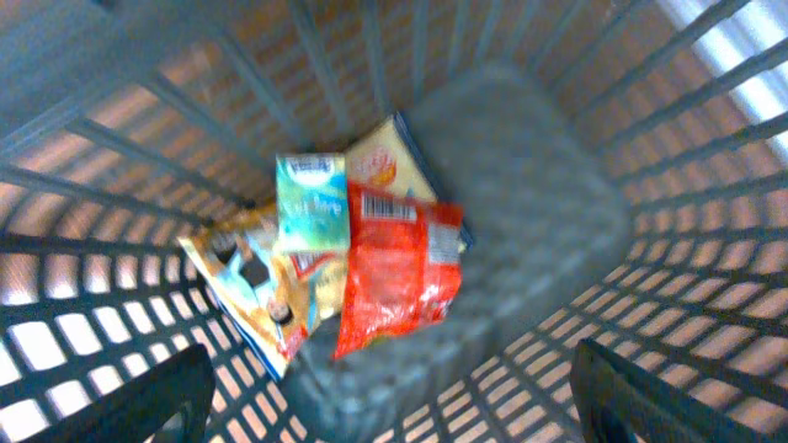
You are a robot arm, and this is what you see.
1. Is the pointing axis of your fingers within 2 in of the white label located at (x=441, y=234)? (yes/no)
No
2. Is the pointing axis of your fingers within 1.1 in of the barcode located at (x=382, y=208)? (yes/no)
No
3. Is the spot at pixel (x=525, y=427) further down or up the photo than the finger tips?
Down
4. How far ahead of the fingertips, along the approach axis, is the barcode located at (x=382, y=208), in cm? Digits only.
21.4
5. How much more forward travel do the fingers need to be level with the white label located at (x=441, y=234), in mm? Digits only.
215
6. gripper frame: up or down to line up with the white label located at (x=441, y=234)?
down
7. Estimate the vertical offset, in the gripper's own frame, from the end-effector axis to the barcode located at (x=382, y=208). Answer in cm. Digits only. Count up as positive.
-5.5
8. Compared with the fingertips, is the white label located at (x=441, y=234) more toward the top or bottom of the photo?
Top
